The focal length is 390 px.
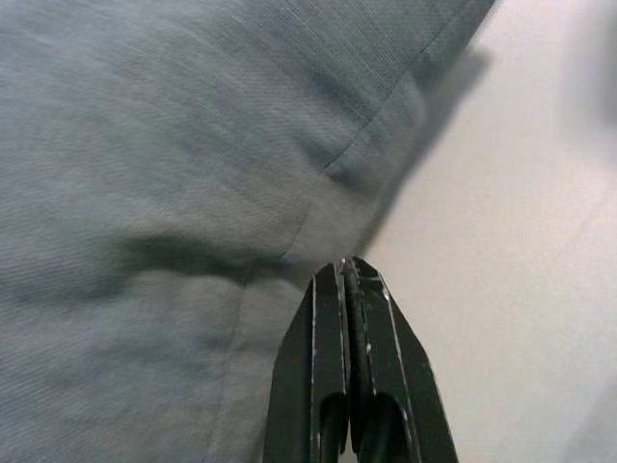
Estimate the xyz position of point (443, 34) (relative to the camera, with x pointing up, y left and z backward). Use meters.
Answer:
(0.070, -0.047, -0.138)

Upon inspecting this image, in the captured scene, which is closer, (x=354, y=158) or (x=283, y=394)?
(x=283, y=394)

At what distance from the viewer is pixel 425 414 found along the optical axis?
0.064m

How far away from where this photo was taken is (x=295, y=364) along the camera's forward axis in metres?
0.072

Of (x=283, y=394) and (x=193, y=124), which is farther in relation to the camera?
(x=193, y=124)

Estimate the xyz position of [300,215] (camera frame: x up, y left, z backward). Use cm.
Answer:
(0.5, 0.3, -12.5)

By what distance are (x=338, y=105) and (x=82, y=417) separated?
0.110 metres

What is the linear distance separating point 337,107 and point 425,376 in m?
0.085

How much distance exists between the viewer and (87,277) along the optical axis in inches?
3.72

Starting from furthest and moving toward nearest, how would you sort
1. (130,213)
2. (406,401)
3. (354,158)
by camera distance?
(354,158) → (130,213) → (406,401)

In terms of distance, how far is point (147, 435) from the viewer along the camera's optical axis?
10.1cm

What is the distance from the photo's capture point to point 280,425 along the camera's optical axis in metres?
0.064

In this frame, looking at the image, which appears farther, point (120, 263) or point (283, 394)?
point (120, 263)

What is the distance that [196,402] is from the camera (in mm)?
108

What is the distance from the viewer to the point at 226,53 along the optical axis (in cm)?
10.4

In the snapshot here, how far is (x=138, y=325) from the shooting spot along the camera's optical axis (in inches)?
3.92

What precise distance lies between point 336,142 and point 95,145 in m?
0.069

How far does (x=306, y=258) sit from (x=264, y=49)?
0.065 meters

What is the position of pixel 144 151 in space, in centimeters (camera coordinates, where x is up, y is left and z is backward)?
(2.0, 4.2, -9.9)

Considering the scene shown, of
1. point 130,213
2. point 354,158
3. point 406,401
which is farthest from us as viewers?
point 354,158

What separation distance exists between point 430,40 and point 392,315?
10.5 cm

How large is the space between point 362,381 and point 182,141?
7.4 cm

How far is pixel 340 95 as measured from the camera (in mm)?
123
